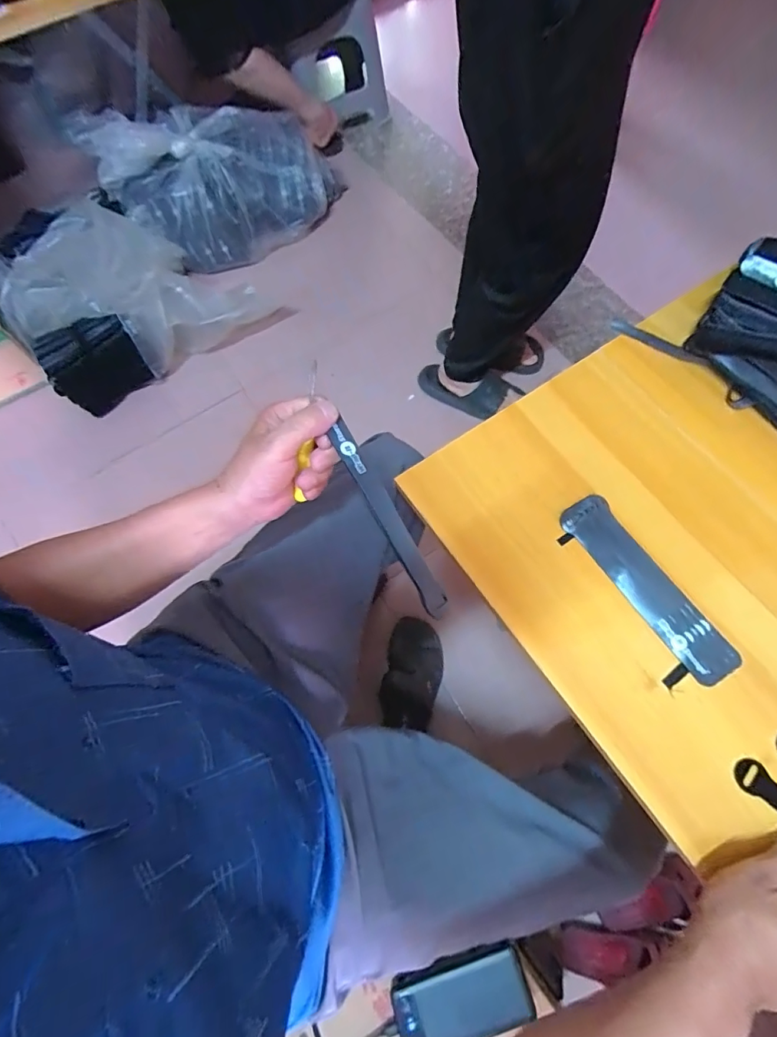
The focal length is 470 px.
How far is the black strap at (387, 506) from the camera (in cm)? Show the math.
Edge pixels: (334, 423), (441, 612)
True size ~ 18.1 cm
Apparent size = sqrt((441 - 334)**2 + (612 - 423)**2) = 217 px
Distance from the camera = focal length * true size / apparent size = 470 * 18.1 / 217 = 39.2 cm
